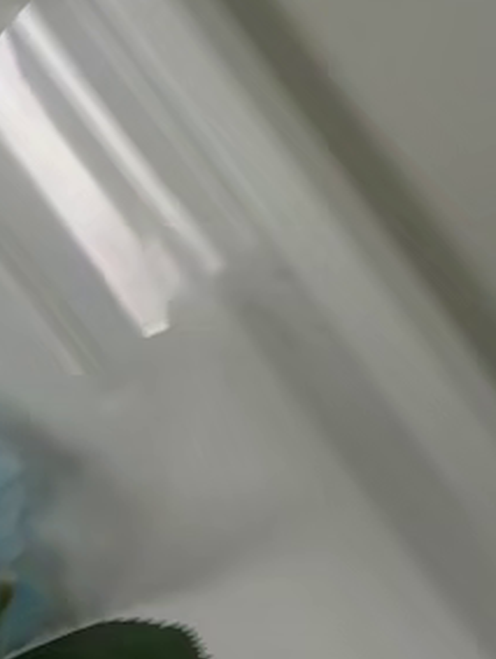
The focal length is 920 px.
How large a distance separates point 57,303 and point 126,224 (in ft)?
0.089

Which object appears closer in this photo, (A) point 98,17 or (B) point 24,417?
(A) point 98,17

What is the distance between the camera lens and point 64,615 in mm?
243

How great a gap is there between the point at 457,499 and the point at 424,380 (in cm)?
3.0

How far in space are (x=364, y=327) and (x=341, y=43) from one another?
0.064 m

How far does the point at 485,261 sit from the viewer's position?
217 mm

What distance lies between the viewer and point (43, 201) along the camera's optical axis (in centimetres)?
22.1

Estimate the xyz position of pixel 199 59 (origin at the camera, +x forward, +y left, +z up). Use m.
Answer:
(0.212, 0.012, 0.062)

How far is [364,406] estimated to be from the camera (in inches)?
8.63

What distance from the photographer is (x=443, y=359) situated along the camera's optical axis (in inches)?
8.67

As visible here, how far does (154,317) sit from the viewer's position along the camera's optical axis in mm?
222

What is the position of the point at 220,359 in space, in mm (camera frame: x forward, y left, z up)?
(221, 7, -8)

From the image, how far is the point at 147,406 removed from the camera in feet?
0.741

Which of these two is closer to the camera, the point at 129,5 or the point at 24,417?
the point at 129,5

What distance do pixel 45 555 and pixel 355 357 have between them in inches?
3.85

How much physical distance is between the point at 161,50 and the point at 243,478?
0.340 ft

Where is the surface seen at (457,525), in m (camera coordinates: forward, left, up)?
(0.223, -0.049, -0.047)

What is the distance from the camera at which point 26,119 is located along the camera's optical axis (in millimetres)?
218

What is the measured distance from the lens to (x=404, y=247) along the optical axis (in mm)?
218
